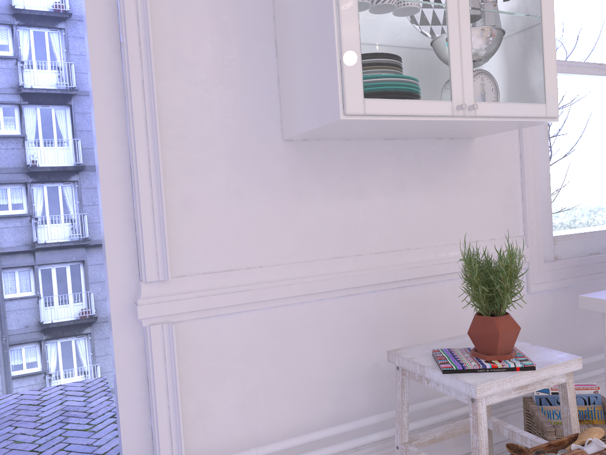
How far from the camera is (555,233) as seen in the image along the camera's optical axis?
2463mm

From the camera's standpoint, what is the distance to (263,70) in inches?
66.6

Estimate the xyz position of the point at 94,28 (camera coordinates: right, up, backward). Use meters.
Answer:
(-0.60, 0.58, -1.52)

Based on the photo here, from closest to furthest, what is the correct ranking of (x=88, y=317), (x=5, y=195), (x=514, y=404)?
(x=514, y=404) → (x=5, y=195) → (x=88, y=317)

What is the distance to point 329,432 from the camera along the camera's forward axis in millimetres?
1735

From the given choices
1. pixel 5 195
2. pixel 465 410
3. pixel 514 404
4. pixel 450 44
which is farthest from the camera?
pixel 5 195

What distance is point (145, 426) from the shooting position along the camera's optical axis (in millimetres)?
1595

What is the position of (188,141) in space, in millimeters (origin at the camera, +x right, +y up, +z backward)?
(-347, 259, -1591)

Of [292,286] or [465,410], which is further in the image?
[465,410]

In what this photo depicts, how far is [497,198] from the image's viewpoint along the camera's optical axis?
2127 millimetres

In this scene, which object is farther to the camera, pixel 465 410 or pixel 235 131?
pixel 465 410

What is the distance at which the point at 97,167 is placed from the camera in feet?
5.15

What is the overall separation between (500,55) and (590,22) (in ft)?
4.46

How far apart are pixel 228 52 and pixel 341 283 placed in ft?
2.75

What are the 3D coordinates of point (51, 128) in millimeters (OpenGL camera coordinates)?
(-2126, 839, -4442)

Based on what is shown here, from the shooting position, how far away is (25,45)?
4.35 metres

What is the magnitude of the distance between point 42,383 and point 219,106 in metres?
3.80

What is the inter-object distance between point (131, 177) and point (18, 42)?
3587 millimetres

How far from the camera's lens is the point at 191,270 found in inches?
63.0

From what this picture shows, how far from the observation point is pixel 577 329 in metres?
2.34

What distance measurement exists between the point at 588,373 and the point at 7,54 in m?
4.66

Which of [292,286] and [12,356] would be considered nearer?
[292,286]

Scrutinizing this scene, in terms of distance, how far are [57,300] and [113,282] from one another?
3.34 m
